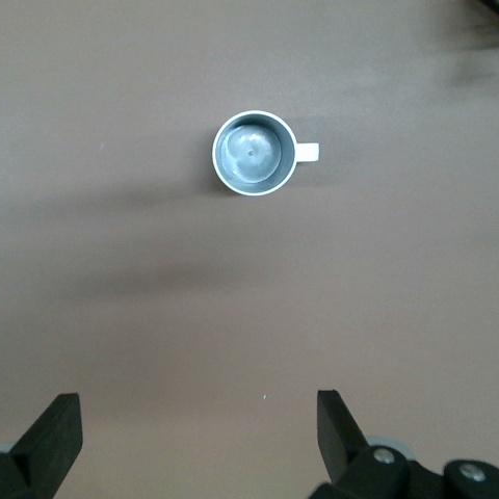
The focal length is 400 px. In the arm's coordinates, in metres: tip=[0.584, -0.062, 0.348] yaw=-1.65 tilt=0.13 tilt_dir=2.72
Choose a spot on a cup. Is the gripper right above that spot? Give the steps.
Cup: at (258, 151)
Where the gripper would land: (227, 232)
Error right in the picture ≈ 0.037 m
Error up in the picture ≈ 0.098 m
Picture right, in the arm's axes = (cos(yaw), sin(yaw)) = (cos(-1.65), sin(-1.65)) = (-0.079, -0.997)
Picture up, in the arm's axes = (-sin(yaw), cos(yaw)) = (0.997, -0.079)
Move = error right × picture right + error up × picture up = 0.037 × (-0.079, -0.997) + 0.098 × (0.997, -0.079) = (0.095, -0.045) m
Goal = tip + move = (0.584, -0.062) + (0.095, -0.045) = (0.679, -0.107) m
Length of the move = √(0.095² + (-0.045)²) = 0.105 m
Lined up (within 0.02 m)? 0.105 ≥ 0.02, so no
